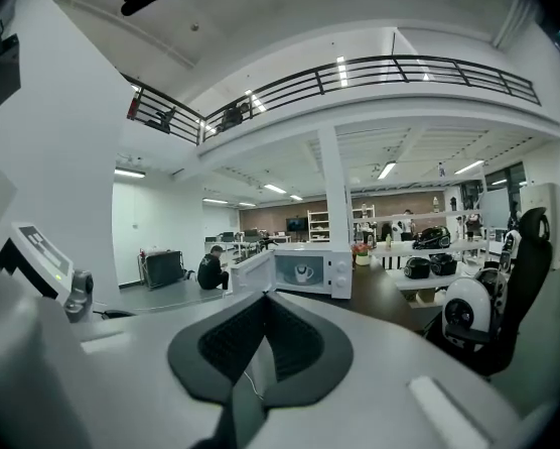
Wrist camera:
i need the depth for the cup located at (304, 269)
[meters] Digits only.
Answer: 0.82
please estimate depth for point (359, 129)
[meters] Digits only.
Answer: 1.69
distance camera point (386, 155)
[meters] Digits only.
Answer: 2.95
